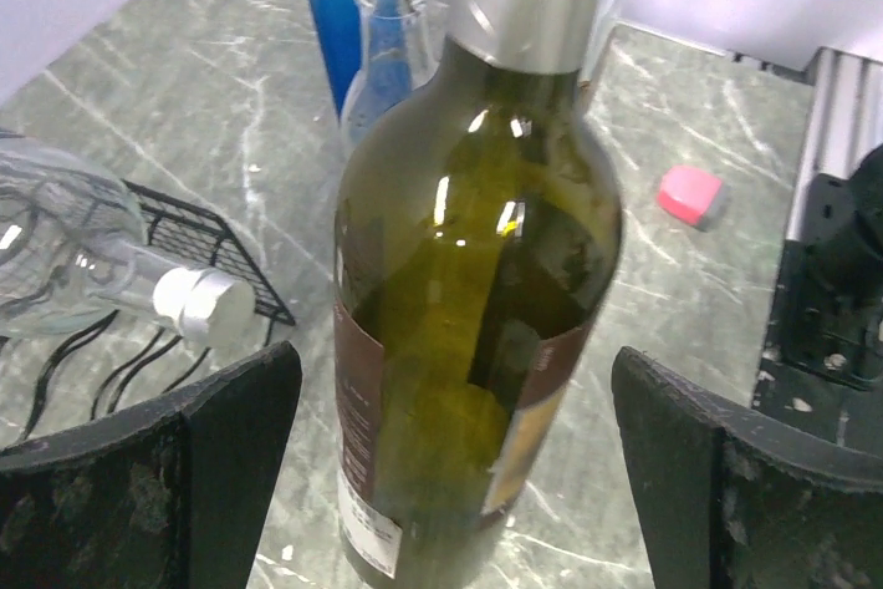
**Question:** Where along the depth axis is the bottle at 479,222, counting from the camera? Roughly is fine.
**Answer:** 4 inches.

